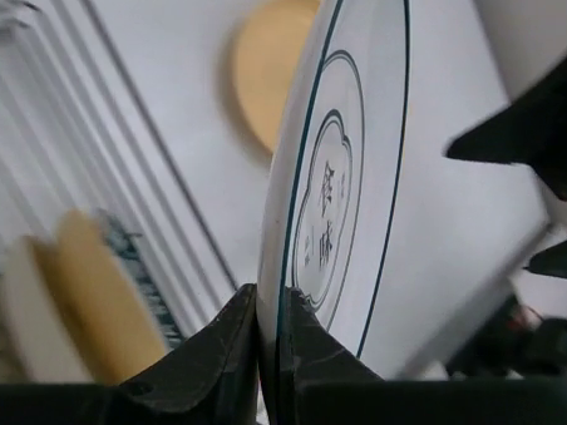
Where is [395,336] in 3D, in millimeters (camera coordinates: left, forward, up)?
(-146, 628, -162)

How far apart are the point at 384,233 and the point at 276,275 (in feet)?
0.534

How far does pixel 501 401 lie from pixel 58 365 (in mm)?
269

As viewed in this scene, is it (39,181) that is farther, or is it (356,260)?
(39,181)

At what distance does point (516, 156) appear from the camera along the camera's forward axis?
325 mm

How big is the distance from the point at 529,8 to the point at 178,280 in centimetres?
65.9

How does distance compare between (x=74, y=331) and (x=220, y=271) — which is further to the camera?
(x=220, y=271)

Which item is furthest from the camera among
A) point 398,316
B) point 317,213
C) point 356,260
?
point 398,316

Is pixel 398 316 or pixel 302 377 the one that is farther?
pixel 398 316

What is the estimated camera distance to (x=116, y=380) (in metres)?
0.265

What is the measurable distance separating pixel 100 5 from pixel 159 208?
19.5 centimetres

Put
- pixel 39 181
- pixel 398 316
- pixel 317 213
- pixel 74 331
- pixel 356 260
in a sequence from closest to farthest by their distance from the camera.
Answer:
pixel 317 213
pixel 356 260
pixel 74 331
pixel 39 181
pixel 398 316

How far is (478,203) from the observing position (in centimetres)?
74.3

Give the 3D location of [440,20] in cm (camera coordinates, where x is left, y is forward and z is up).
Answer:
(-23.0, 72.9, 27.9)

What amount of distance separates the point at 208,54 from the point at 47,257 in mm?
296

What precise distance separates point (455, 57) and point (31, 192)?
0.610m

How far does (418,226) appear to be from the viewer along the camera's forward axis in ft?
2.193

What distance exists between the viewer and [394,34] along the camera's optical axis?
207 mm

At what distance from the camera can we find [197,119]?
1.665 ft

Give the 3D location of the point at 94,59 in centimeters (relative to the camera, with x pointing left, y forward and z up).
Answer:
(17.3, 45.8, 14.0)

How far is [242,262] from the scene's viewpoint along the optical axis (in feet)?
1.703

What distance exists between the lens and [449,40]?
73.6 centimetres

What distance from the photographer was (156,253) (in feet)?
1.545
